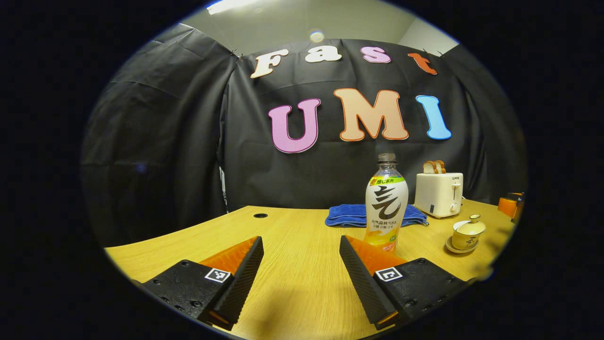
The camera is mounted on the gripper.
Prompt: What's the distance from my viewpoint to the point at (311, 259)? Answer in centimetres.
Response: About 24.3 cm.

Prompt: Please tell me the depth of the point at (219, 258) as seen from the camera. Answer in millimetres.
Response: About 88 mm.

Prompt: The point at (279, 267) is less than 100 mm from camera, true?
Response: No.

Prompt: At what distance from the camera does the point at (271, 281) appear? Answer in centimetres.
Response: About 18.1 cm.

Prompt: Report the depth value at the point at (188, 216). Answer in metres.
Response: About 0.638 m.

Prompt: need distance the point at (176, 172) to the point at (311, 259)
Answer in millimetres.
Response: About 808 mm.

